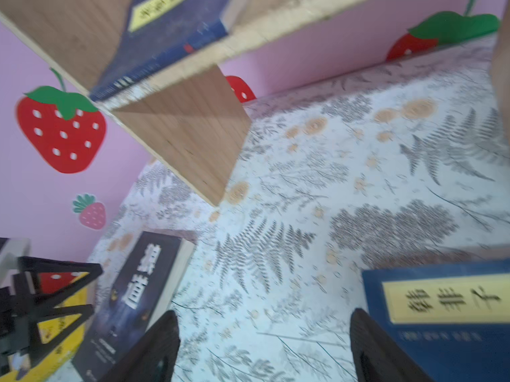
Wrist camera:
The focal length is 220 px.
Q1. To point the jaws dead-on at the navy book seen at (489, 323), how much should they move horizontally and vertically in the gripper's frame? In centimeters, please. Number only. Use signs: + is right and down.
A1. (+16.9, +6.7)

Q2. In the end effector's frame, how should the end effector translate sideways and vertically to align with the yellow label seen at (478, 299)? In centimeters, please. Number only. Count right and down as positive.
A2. (+16.8, +5.8)

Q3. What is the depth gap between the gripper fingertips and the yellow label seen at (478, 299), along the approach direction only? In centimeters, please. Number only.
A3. 5.8

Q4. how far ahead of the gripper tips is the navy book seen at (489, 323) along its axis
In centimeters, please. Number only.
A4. 4.6

